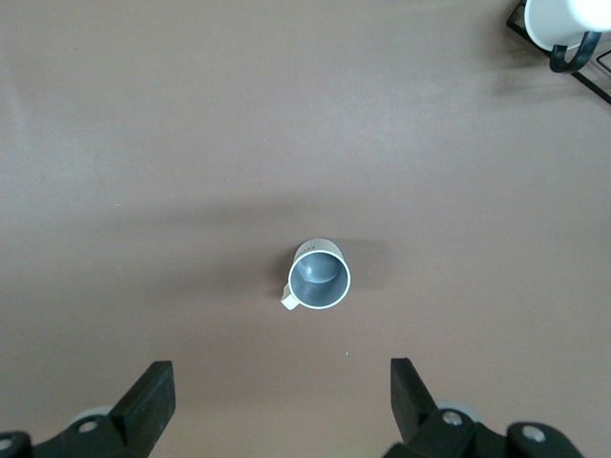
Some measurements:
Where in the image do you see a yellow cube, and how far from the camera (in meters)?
yellow cube not found

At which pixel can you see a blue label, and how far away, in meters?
not in view

